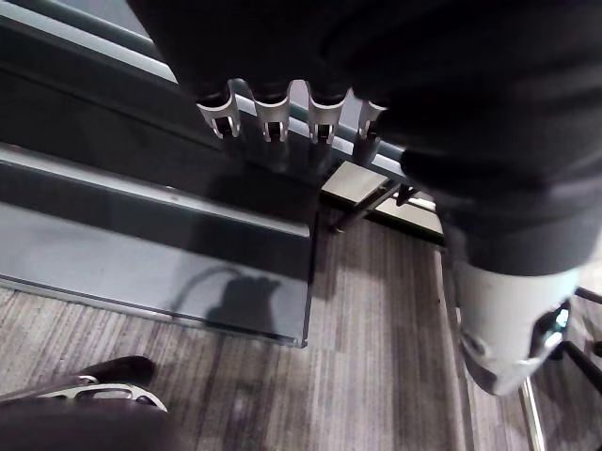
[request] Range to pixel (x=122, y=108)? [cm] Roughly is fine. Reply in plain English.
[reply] Measured from the camera, pixel (x=122, y=108) is 52 cm away.
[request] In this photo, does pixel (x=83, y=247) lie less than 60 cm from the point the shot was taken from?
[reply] Yes
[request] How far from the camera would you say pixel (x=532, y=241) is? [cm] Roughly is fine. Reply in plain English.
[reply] The camera sees pixel (x=532, y=241) at a depth of 6 cm.
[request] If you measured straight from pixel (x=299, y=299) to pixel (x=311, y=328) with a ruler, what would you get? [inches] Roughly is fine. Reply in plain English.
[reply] In the real scene, pixel (x=299, y=299) and pixel (x=311, y=328) are separated by 6 in, point to point.
